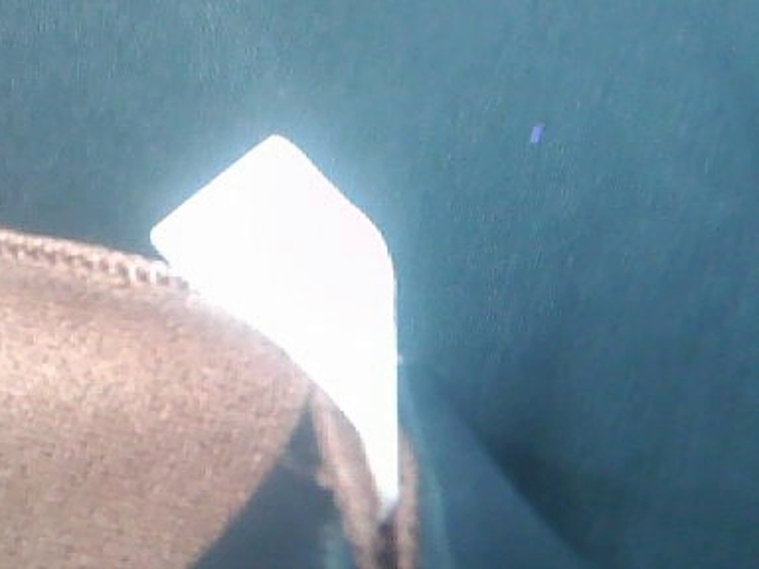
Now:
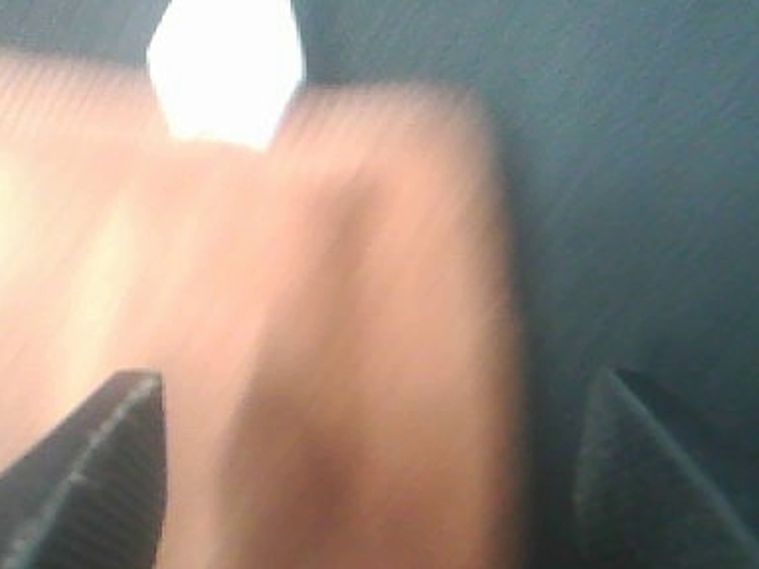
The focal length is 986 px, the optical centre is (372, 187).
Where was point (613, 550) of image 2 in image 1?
on the gripper
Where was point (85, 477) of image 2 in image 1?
on the gripper
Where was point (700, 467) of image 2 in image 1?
on the gripper
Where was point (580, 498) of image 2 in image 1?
on the gripper
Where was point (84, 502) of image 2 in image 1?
on the gripper
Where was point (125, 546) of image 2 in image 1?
on the gripper
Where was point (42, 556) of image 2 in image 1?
on the gripper
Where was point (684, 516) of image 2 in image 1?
on the gripper
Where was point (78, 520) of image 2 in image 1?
on the gripper
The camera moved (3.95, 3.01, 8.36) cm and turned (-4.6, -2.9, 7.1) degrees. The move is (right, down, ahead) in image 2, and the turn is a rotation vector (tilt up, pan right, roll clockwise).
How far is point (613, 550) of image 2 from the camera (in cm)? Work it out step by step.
Match in image 1: it moves with the camera, so can't triangulate
Estimated depth ≈ 10.8 cm
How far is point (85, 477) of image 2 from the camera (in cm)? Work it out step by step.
Match in image 1: it moves with the camera, so can't triangulate
Estimated depth ≈ 9.0 cm
